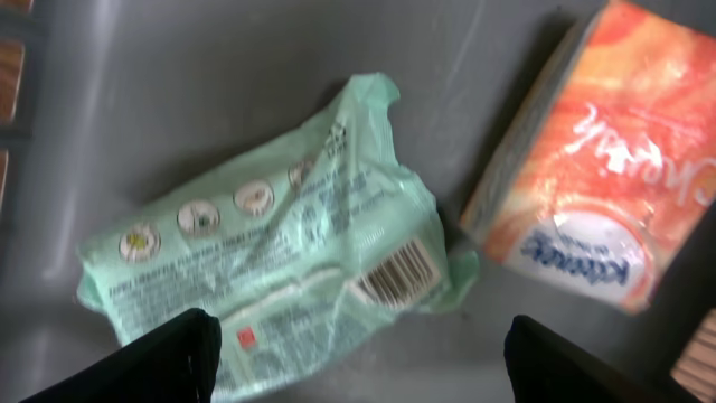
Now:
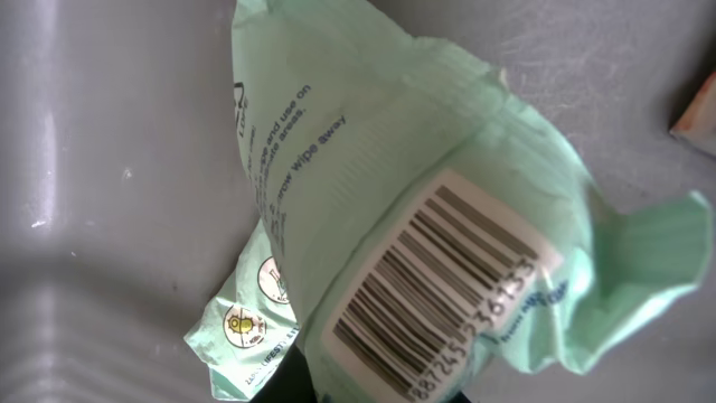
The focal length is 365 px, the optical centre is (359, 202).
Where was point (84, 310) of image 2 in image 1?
[81, 356]
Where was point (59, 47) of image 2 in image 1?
[98, 146]
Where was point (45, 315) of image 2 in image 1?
[43, 362]
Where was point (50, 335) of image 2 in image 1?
[44, 382]
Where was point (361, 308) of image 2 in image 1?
moved
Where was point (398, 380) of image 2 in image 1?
on the gripper
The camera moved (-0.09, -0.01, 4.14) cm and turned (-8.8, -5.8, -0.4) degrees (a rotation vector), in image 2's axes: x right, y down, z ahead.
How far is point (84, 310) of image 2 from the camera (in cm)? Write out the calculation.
In image 1: (81, 356)
Lens distortion: small
Without the rotation = (81, 356) rotated by (8.8, 5.8, 0.4) degrees = (146, 284)
Parallax in x = 146 − 84 = 62 px
Pixels from centre = 146 − 359 = -213 px
Depth = (focal length × move right − pixels from centre × move ahead) ÷ parallax = (365 × (-0.09) − (-213) × 4.14) ÷ 62 = (-32.85 − (-881.82)) ÷ 62 = 848.97 ÷ 62 = 13.7 cm
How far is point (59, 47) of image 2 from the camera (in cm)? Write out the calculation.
In image 1: (98, 146)
Lens distortion: small
Without the rotation = (98, 146) rotated by (8.8, 5.8, 0.4) degrees = (143, 91)
Parallax in x = 143 − 59 = 84 px
Pixels from centre = 143 − 359 = -216 px
Depth = (focal length × move right − pixels from centre × move ahead) ÷ parallax = (365 × (-0.09) − (-216) × 4.14) ÷ 84 = (-32.85 − (-894.24)) ÷ 84 = 861.39 ÷ 84 = 10.3 cm
